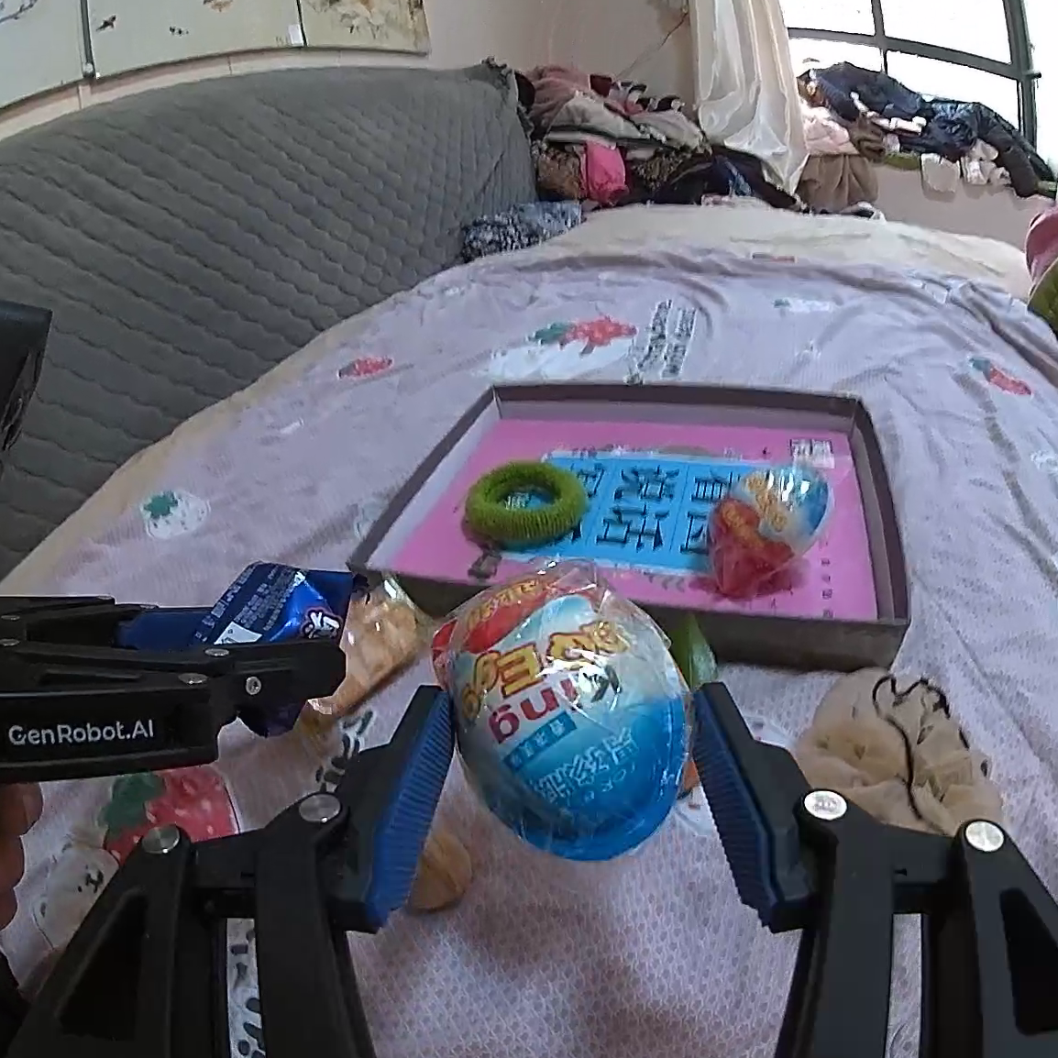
Question: Is the grey headboard located at x=168, y=260 to the right of the beige scrunchie or to the left of it, in the image?
Answer: left

Question: Thinking about the grey headboard located at x=168, y=260, would the wrapped red-and-blue toy egg need to go farther away from the camera or closer to the camera to end up in the same spot?
Answer: farther

Question: The wrapped red-and-blue toy egg is the target. Which way does the grey headboard located at x=168, y=260 have to move in the image to reach it, right or left?
Answer: right

Question: If the robot picked up the grey headboard located at x=168, y=260 and set it down at the beige scrunchie, would the object move farther from the camera or closer to the camera?
Answer: closer

Question: Does the width of the wrapped red-and-blue toy egg fall short of 3 centimetres? Answer yes or no.
Answer: no

Question: Regarding the picture, is the wrapped red-and-blue toy egg down or up from the grey headboard located at x=168, y=260?
Answer: down

